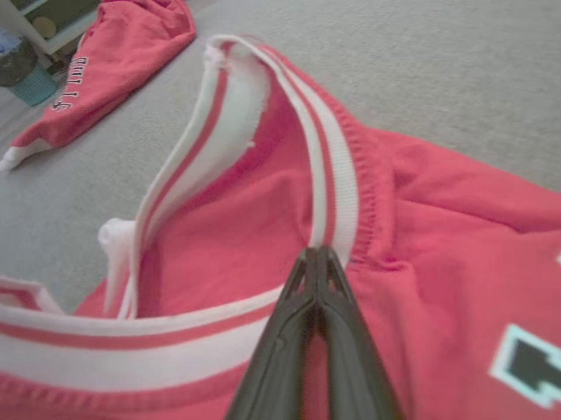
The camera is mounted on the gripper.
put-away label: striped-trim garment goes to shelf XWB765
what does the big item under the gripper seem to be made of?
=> it looks like it's made of soft fabric.
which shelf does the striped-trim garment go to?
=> shelf XWB765
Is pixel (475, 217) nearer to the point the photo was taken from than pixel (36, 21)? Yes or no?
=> yes
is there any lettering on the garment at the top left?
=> yes, there are some letters on it.
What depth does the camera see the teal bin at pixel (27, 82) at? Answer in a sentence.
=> The camera depth at the teal bin at pixel (27, 82) is 157.6 cm.
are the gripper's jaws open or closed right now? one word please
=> closed
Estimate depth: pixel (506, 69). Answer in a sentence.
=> The picture puts pixel (506, 69) at a depth of 13.7 cm.
